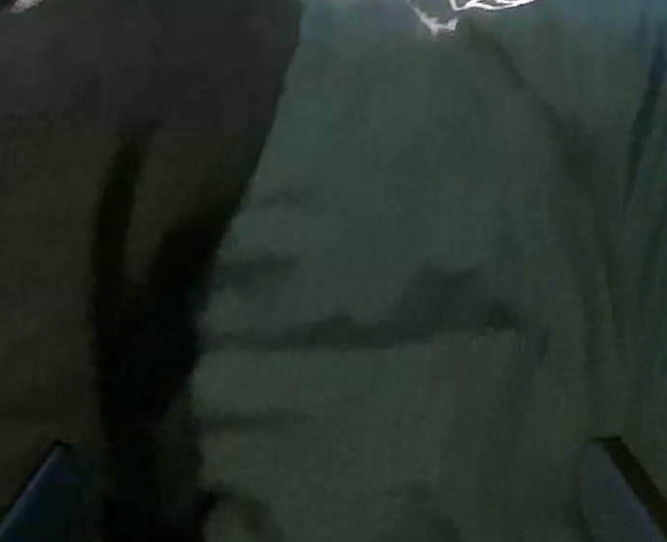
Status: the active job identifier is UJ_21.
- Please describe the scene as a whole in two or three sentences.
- The image is a dim, close view of dark greenish fabric with several creases, beside a darker brown and black area on the left. The tips of two gripper fingers appear in the lower corners, well apart from each other. Some irregular white shapes are visible along the top edge.
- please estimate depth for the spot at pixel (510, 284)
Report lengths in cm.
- Approximately 14.5 cm.
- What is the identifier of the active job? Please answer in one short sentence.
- The active job identifier is UJ_21.
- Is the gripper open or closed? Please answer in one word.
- Open
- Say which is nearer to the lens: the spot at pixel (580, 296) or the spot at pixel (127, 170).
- The spot at pixel (580, 296) is the nearer one.
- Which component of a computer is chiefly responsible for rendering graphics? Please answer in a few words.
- The graphics processing unit (GPU)
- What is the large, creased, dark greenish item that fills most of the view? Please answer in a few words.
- A piece of fabric, possibly clothing
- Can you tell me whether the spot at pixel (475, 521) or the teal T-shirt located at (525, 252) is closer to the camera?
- It's the spot at pixel (475, 521).
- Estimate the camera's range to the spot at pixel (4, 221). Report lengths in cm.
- Estimated at 17.9 cm.
